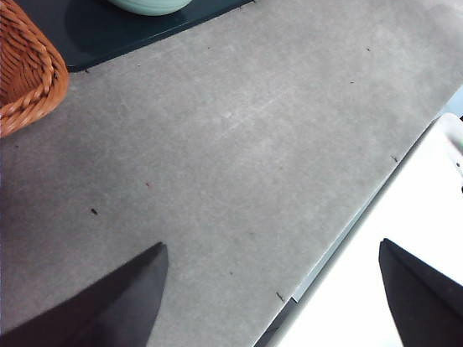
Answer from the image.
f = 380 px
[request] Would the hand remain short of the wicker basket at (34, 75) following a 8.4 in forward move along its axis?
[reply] no
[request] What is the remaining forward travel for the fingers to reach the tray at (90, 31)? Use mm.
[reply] 247 mm.
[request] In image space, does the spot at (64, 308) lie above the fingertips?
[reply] No.
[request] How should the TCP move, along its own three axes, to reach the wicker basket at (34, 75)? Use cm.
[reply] Move the gripper 15.7 cm left, 3.5 cm up and 14.7 cm forward.
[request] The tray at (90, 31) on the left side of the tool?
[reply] yes
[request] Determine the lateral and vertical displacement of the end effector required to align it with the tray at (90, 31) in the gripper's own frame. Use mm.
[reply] The sideways and vertical offset from the gripper's axis to the tray at (90, 31) is 162 mm left and 59 mm up.
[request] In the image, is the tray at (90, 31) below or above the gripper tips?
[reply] The tray at (90, 31) appears above the gripper tips in the image.
